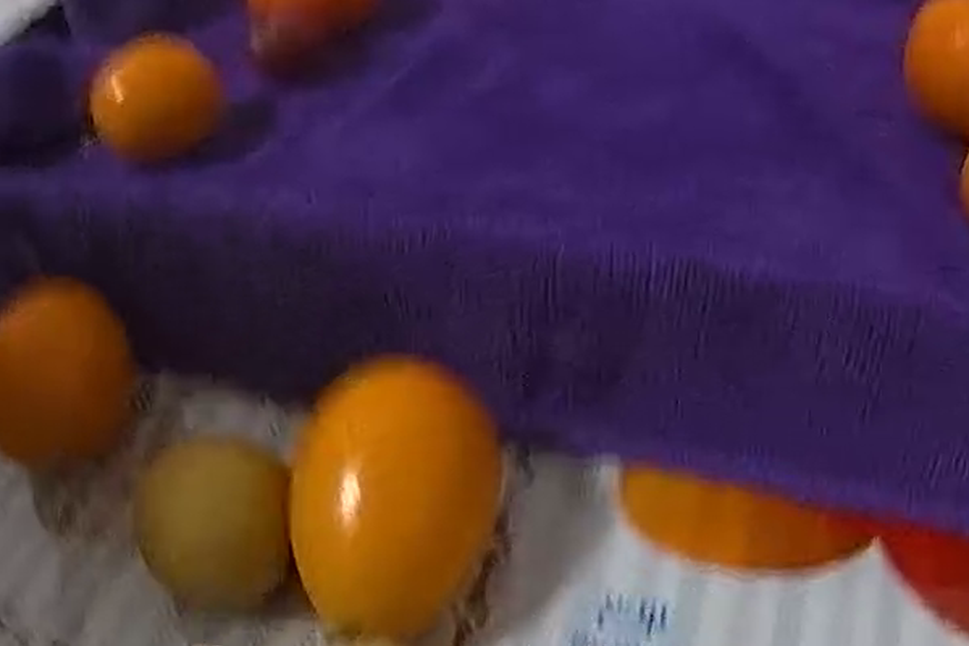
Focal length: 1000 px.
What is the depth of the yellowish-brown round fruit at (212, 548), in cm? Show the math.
Physical size ≈ 2.7 cm
Opposite edges: (212, 438), (212, 611)
Size in the image = 611 − 438 = 173 px
Distance from the camera = focal length × physical size / size in the image = 1000 × 2.7 / 173 = 15.6 cm
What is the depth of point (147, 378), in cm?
20.0
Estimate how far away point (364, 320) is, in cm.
17.0
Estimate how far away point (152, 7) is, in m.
0.30
